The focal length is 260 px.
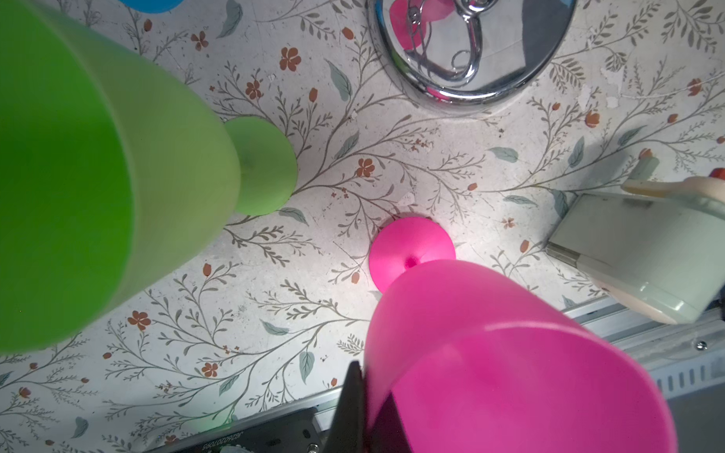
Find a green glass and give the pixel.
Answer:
(90,173)

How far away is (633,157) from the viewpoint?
8.66 inches

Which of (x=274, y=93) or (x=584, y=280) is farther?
(x=584, y=280)

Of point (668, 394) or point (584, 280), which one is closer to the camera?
point (584, 280)

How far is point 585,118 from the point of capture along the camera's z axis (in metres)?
0.21

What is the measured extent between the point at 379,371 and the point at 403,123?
0.600 ft

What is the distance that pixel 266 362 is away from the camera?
257mm

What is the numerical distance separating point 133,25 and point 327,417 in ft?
1.18

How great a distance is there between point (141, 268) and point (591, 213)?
27.0 centimetres

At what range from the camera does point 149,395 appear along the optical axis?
0.26m

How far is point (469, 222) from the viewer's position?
230 millimetres

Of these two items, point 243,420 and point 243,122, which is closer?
point 243,122

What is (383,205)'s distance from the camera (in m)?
0.23

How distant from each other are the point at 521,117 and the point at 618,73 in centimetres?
8.0

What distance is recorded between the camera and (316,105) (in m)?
0.21

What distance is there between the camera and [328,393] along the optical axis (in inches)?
10.45

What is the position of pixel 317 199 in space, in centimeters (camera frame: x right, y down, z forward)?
(-3.8, -2.1, 22.5)

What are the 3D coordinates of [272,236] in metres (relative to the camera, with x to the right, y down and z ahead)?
(-0.079, 0.008, 0.232)
